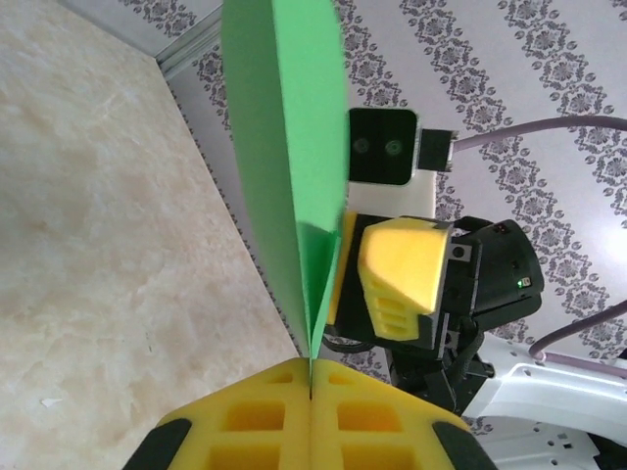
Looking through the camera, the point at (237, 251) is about 66.8 cm away.
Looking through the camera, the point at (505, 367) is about 31.0 cm away.
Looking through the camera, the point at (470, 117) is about 66.6 cm away.
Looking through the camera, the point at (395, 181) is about 21.5 cm away.
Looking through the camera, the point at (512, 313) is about 27.4 cm away.
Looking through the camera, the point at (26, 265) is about 31.4 cm away.
